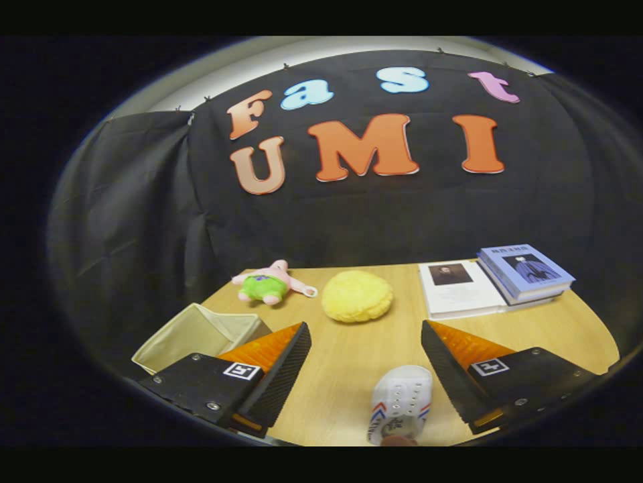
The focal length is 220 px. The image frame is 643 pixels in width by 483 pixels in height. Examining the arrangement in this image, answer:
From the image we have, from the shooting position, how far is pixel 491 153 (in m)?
0.515

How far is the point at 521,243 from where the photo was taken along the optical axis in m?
0.580

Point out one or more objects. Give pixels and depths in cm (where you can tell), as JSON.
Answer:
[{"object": "yellow fluffy ball", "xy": [357, 296], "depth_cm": 41.9}, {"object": "cream fabric storage box", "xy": [194, 333], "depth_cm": 35.0}, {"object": "white shoe", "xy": [400, 402]}, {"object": "wooden table", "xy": [552, 329]}]

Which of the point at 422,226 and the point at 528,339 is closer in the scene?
the point at 528,339

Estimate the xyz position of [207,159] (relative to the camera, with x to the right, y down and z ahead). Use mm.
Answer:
(-566, -440, 883)

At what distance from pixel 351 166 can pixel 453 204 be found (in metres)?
0.381

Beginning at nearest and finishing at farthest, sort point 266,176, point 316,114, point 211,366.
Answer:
point 211,366
point 316,114
point 266,176

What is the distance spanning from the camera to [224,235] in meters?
1.031

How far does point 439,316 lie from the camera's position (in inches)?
15.42

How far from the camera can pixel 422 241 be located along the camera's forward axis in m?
0.721

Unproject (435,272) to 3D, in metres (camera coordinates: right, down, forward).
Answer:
(0.320, 0.101, 0.558)

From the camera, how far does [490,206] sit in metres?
0.585

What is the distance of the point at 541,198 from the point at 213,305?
4.144 feet

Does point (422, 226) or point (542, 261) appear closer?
point (542, 261)

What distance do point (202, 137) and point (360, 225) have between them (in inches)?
35.41

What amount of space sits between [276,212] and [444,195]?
0.633 metres

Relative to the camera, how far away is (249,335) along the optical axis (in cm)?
28.0

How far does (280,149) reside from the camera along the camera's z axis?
755mm
